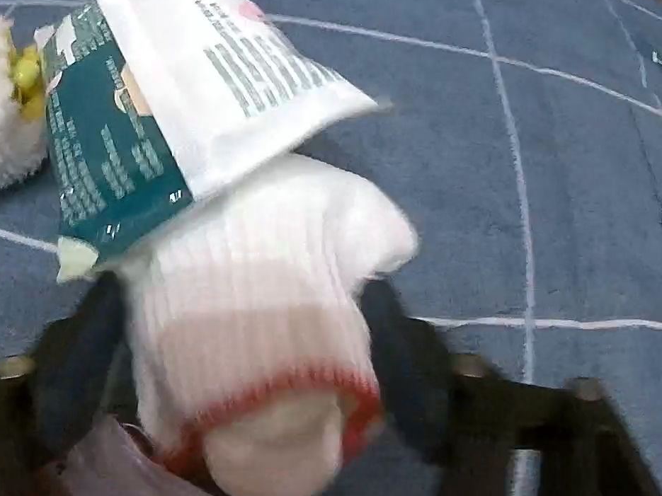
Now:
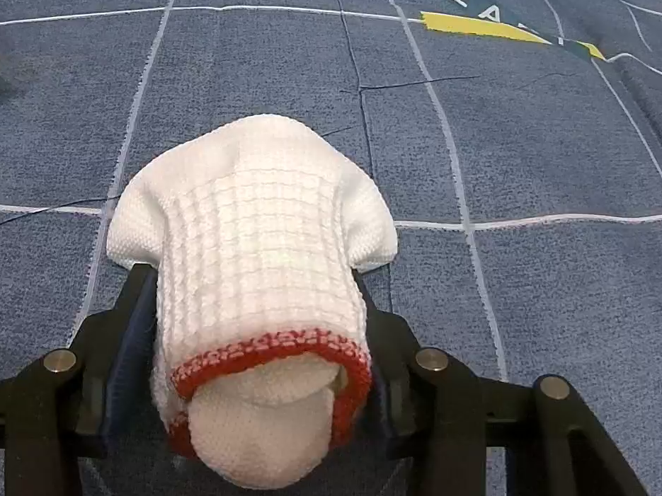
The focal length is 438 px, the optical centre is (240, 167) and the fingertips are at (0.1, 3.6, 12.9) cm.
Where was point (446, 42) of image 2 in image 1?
out of view
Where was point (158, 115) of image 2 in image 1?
[538, 205]
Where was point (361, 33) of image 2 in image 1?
[644, 127]
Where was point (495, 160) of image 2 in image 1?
out of view
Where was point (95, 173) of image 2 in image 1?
[510, 274]
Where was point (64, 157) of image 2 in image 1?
[471, 250]
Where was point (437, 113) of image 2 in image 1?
out of view
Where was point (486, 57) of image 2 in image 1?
out of view
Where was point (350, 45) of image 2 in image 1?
[642, 141]
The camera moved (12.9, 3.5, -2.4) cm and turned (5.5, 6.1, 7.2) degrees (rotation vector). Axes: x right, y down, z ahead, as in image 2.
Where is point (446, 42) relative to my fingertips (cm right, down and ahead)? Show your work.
Same point in image 1: out of view, so can't triangulate
Depth by eye ~ 19.8 cm
Right of the camera ~ 10.5 cm
Down from the camera ~ -6.3 cm
Offset = (right, down, depth) - fingertips = (10.5, -6.3, 19.8) - (0.1, 3.6, 12.9) = (10.4, -9.9, 6.9) cm
Would closing now pinch that exact spot? no
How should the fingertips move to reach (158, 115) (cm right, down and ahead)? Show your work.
Same point in image 1: (538, 205)
Lens distortion: too large to triangulate
Depth by eye ~ 16.6 cm
Right of the camera = (x - centre x) * depth / focal length = (158 - 240) * 16.6 / 438 = -3.1 cm
Down from the camera = (y - centre y) * depth / focal length = (115 - 167) * 16.6 / 438 = -2.0 cm
Offset = (right, down, depth) - fingertips = (-3.1, -2.0, 16.6) - (0.1, 3.6, 12.9) = (-3.2, -5.6, 3.7) cm
Would closing now pinch that exact spot? no
